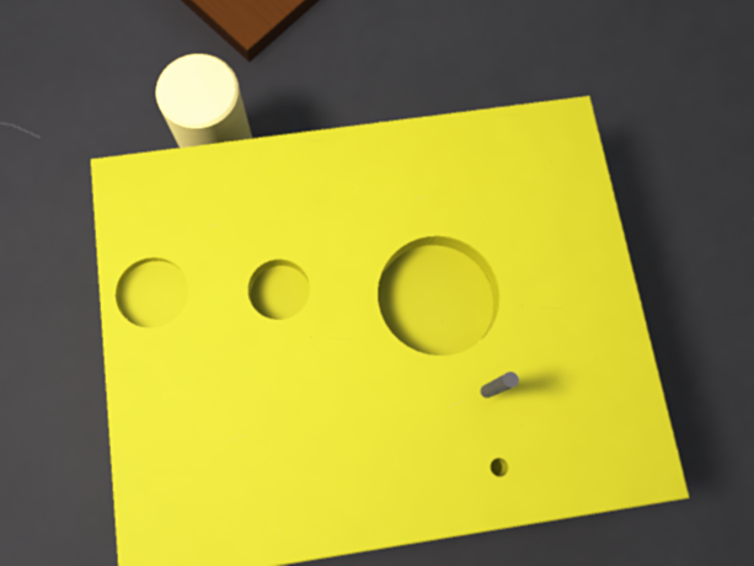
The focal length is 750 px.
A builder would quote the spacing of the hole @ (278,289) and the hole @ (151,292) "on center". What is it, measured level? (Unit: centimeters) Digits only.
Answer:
4.7
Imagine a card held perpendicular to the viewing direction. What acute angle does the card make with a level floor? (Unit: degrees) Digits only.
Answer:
14
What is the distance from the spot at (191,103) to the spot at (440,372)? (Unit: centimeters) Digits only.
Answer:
14.1
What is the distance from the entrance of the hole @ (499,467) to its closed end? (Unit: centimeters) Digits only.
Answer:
1.0
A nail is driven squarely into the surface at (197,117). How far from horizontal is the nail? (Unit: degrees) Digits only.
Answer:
88
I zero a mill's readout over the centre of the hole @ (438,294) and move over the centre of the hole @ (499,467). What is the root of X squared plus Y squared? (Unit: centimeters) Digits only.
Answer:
6.6
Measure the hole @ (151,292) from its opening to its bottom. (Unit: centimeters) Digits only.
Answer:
0.6
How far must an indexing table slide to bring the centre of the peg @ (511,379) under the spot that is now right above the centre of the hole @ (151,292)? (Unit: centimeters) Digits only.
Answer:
12.8
